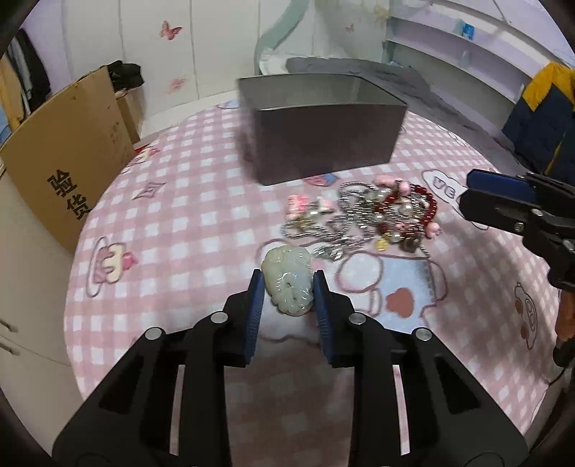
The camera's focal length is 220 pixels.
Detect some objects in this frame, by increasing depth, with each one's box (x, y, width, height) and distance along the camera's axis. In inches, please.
1. gray open box: [238, 73, 169, 112], 5.7 in
2. brown cardboard box: [116, 89, 27, 55], 27.5 in
3. gray cloth: [286, 58, 241, 117], 42.8 in

